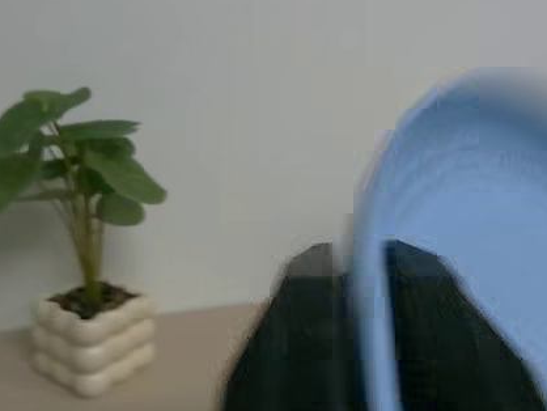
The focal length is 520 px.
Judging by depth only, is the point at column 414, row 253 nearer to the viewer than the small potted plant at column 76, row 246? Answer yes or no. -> yes
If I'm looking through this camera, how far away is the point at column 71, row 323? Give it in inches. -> Close to 18.4 inches.
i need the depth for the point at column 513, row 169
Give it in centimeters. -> 15.4 centimeters.
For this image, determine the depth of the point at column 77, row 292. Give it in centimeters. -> 51.8 centimeters or so.
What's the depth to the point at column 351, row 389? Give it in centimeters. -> Estimated at 6.6 centimeters.
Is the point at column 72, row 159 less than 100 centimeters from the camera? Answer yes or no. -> yes
